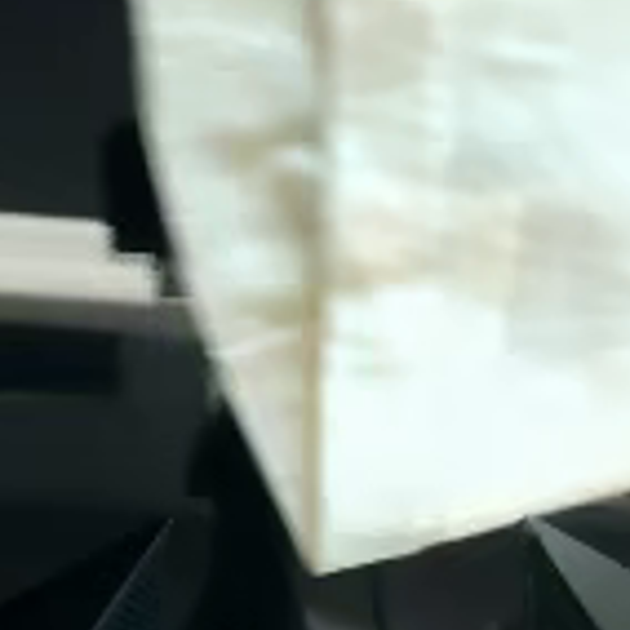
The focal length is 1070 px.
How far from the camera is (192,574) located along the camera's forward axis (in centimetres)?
24.3

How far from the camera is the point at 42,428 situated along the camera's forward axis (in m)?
0.227

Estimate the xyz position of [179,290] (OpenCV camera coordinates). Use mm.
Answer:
(-27, -5, 215)

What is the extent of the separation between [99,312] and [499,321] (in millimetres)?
80

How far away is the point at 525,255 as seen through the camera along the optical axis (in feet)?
0.678

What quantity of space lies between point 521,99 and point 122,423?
104 millimetres

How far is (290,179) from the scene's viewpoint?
0.666 feet

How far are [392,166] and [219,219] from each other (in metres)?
0.035

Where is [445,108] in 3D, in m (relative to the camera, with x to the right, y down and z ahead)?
(0.024, -0.038, 0.198)

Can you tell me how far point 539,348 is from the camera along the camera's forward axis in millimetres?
213

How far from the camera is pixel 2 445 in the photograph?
230 millimetres

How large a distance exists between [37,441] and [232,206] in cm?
6.9

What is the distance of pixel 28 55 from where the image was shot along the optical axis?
19.7 cm

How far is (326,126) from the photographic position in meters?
0.199

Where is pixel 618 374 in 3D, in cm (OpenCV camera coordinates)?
(6.2, 1.2, 21.5)

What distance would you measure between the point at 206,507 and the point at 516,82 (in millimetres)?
112

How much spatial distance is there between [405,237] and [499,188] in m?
0.020

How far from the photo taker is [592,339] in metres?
0.212
